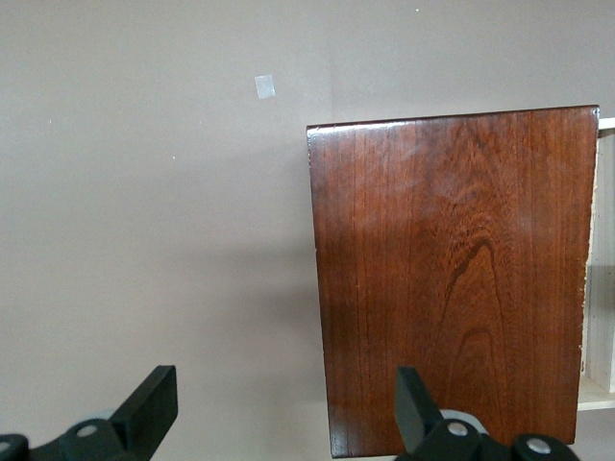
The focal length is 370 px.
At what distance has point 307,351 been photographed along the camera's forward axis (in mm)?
596

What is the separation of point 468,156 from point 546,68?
0.302 metres

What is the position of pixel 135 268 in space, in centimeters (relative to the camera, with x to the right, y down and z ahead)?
(-27.1, 5.2, 57.4)

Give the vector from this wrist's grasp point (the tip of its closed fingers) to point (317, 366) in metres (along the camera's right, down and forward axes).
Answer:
(0.022, 0.151, 0.437)

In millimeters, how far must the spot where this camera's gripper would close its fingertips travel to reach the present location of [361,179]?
212

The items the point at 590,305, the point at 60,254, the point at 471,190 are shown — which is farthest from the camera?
the point at 60,254

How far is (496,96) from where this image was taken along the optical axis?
0.517 metres

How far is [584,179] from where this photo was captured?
0.332m

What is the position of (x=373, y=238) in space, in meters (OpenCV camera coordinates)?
(0.058, 0.004, 0.345)

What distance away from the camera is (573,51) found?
504 mm

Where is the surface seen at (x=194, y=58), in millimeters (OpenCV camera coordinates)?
(-161, -245, 513)

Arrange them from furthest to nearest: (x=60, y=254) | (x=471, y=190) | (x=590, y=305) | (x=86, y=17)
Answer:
(x=60, y=254)
(x=86, y=17)
(x=590, y=305)
(x=471, y=190)

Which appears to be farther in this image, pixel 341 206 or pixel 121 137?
pixel 121 137

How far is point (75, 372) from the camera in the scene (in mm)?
609

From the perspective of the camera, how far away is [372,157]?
33.1 centimetres

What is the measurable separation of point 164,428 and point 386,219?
0.254 metres

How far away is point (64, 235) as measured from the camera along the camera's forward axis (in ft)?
1.853

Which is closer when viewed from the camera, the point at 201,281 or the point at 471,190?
the point at 471,190

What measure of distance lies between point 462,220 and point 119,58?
1.635ft

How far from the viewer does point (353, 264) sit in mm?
350

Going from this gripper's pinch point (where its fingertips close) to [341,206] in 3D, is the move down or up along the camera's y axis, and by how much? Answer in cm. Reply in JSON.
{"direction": "up", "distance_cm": 8.7}

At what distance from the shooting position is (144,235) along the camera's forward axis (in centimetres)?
56.3

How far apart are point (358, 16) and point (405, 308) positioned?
394 mm

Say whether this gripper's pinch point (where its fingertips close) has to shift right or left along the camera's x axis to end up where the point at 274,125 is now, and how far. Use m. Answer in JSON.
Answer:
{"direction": "left", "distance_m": 0.041}

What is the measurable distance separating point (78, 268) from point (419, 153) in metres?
0.534

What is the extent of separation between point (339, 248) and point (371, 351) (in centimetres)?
11.0
